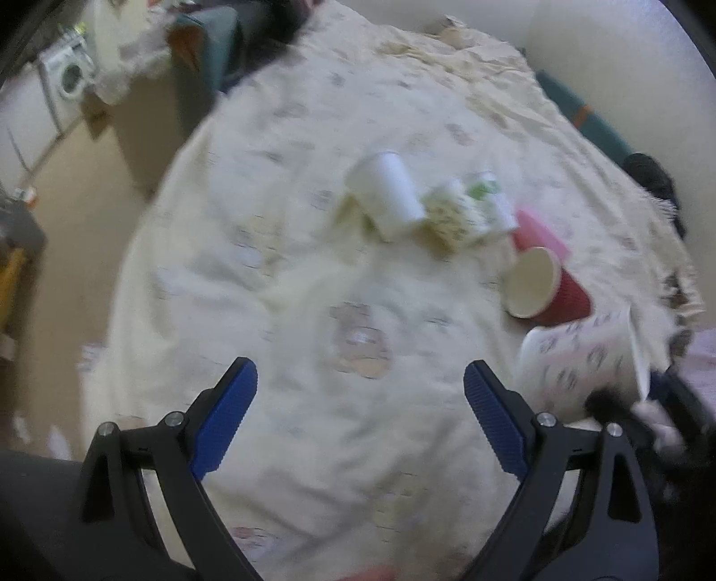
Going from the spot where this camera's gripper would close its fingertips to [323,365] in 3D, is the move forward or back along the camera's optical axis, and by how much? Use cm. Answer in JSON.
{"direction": "forward", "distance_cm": 8.8}

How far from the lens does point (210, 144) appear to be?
0.821ft

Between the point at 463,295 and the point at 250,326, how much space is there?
0.222m

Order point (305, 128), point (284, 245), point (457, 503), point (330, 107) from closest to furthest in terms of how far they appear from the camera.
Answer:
1. point (457, 503)
2. point (284, 245)
3. point (305, 128)
4. point (330, 107)

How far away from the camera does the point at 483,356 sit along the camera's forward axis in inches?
10.09

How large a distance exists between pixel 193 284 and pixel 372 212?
0.185 metres

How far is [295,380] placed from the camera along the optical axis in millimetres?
207

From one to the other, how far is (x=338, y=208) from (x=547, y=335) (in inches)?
9.86

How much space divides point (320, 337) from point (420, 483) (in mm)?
150

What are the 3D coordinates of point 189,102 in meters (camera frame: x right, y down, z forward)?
(-0.301, -0.327, 0.338)

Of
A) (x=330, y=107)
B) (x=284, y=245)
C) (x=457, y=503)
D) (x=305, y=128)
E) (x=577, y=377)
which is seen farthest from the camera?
(x=330, y=107)

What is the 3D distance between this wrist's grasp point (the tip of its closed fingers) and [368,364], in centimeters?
10.3

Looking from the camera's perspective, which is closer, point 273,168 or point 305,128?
point 273,168

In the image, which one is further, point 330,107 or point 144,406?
point 330,107

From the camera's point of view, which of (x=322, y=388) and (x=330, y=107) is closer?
(x=322, y=388)

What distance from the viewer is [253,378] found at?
0.368 ft

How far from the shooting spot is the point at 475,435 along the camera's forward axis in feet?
0.691

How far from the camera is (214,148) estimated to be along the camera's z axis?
0.251m

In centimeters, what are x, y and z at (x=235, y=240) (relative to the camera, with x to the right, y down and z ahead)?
(-11.6, -4.3, 23.8)

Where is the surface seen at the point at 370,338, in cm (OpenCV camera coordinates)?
(1.0, 4.7, 24.3)

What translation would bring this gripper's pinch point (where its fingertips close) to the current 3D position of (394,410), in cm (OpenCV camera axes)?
(2.9, 6.7, 8.0)

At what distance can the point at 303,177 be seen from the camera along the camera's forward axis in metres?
0.311

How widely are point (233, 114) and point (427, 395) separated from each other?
16.08 inches

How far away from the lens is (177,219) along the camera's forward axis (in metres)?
0.211

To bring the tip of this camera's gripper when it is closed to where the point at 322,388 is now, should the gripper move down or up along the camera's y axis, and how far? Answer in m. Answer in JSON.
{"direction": "down", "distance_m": 0.047}

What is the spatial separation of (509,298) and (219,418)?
325mm

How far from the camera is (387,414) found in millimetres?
206
